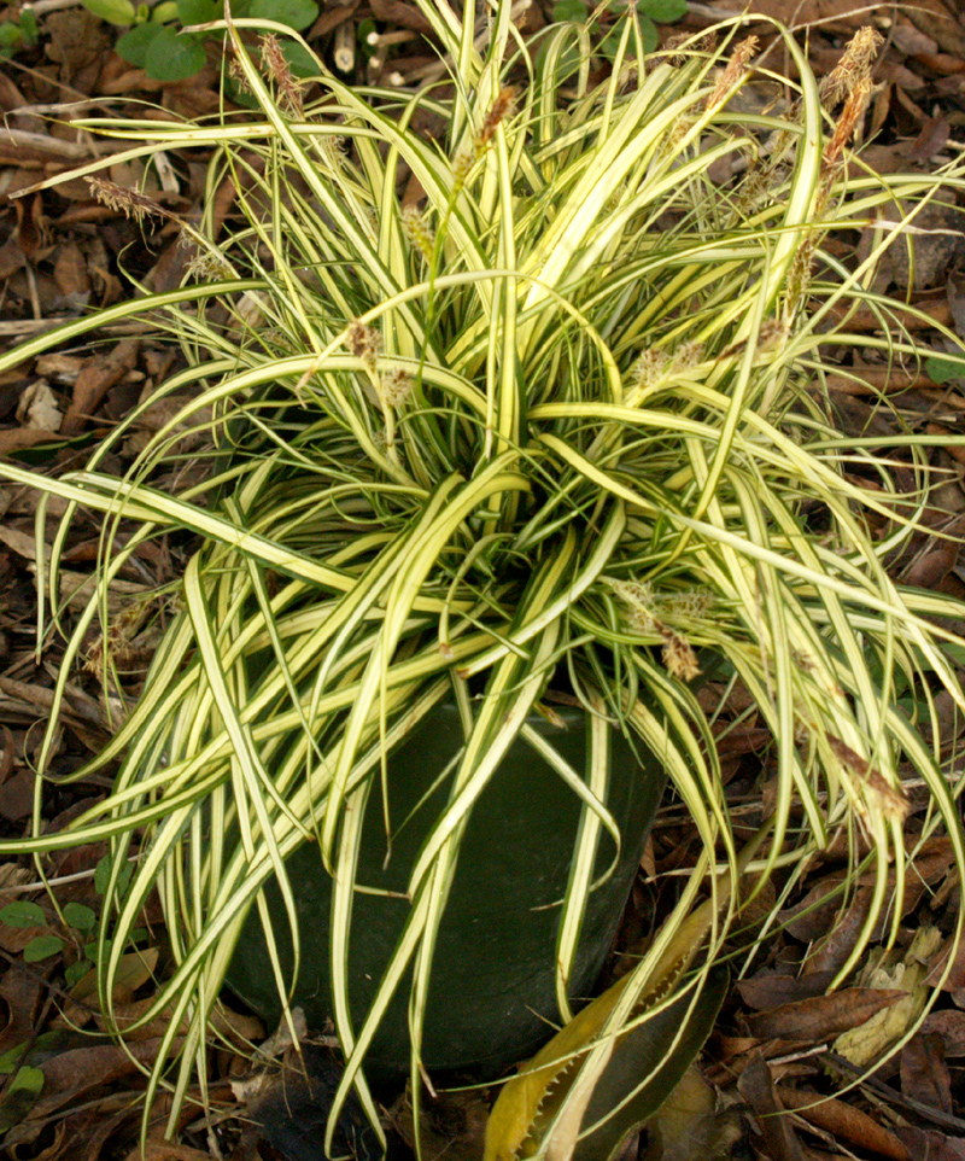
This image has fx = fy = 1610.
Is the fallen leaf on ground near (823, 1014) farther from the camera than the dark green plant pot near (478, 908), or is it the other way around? the fallen leaf on ground
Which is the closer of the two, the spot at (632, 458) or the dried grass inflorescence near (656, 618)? the dried grass inflorescence near (656, 618)
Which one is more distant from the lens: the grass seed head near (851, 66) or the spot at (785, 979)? the spot at (785, 979)
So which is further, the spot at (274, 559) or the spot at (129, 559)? the spot at (129, 559)
